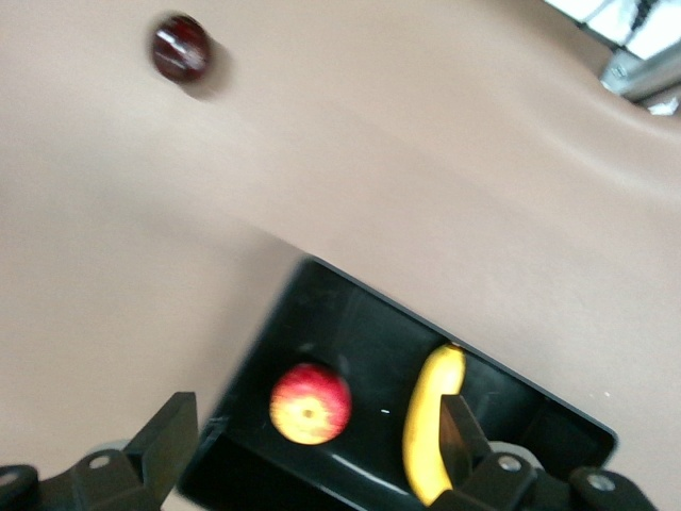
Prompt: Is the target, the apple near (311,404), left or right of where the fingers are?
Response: The answer is left.

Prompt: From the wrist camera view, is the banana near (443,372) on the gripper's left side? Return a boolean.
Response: False

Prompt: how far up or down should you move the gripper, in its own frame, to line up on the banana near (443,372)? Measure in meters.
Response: Go 0.073 m down.

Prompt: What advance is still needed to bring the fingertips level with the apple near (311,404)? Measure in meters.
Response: Approximately 0.212 m.

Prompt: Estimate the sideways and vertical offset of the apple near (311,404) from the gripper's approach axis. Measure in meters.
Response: It's 0.021 m left and 0.091 m down in the gripper's frame.

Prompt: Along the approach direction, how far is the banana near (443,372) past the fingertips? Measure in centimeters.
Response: It's 24.8 cm.

